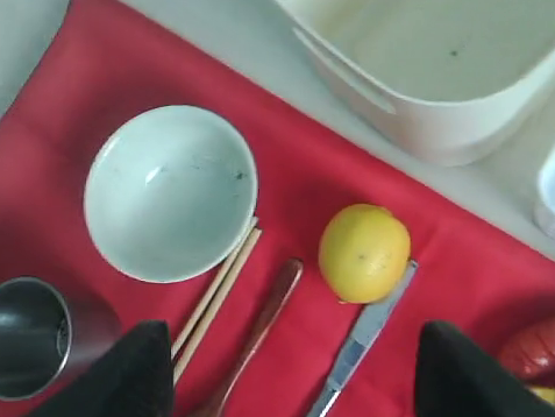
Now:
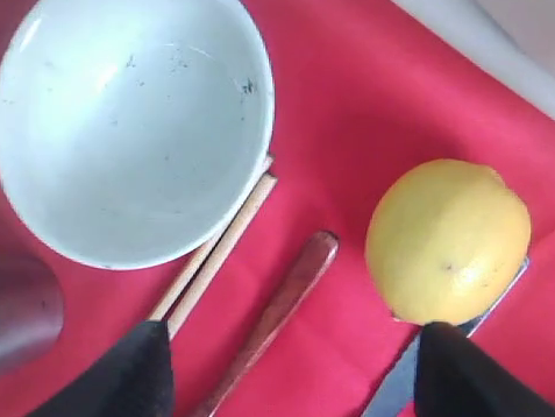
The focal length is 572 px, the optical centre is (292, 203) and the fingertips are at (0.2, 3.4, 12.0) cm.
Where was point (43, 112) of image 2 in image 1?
[113, 198]
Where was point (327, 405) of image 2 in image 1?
[305, 374]
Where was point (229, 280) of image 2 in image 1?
[235, 298]
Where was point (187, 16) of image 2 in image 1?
[199, 138]
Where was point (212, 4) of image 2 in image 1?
[216, 128]
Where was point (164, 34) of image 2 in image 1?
[184, 150]
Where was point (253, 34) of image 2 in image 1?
[241, 144]
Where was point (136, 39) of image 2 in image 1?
[168, 153]
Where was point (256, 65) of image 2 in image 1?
[244, 162]
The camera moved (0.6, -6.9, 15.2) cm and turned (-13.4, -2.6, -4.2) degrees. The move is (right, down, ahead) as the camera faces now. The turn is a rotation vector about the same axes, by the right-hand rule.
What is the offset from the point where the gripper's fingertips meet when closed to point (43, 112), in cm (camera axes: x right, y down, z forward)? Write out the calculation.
In image 1: (113, 198)
Lens distortion: small
Corrected for the turn = (113, 198) rotated by (13.4, 2.6, 4.2) degrees = (142, 50)
Disparity in x = 142 - 43 = 99 px
Pixels from centre = 142 - 292 = -150 px
Depth = (focal length · move right - pixels from centre · move ahead) / disparity = (572 · 0.6 - (-150) · 15.2) / 99 = (343.2 - (-2280)) / 99 = 2623.2 / 99 = 26.5 cm
Right of the camera = (x - centre x) · depth / focal length = (43 - 292) · 26.5 / 572 = -11.5 cm
Down from the camera = (y - centre y) · depth / focal length = (112 - 203) · 26.5 / 572 = -4.2 cm
From the fingertips = (right, down, depth) - fingertips = (-11.5, -4.2, 26.5) - (0.2, 3.4, 12.0) = (-11.7, -7.6, 14.5) cm
Is that point where the fingertips would close? no
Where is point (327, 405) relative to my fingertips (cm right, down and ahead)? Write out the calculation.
In image 1: (305, 374)
Lens distortion: small
Corrected for the turn = (305, 374) rotated by (13.4, 2.6, 4.2) degrees = (323, 237)
Disparity in y = 237 - 405 = -168 px
Pixels from centre = 237 - 203 = 34 px
Depth = (focal length · move down - pixels from centre · move ahead) / disparity = (572 · (-6.9) - 34 · 15.2) / (-168) = (-3946.8 - 516.8) / (-168) = -4463.6 / (-168) = 26.6 cm
Right of the camera = (x - centre x) · depth / focal length = (327 - 292) · 26.6 / 572 = 1.6 cm
Down from the camera = (y - centre y) · depth / focal length = (405 - 203) · 26.6 / 572 = 9.4 cm
From the fingertips = (right, down, depth) - fingertips = (1.6, 9.4, 26.6) - (0.2, 3.4, 12.0) = (1.4, 6.0, 14.6) cm
Is that point where the fingertips would close? no
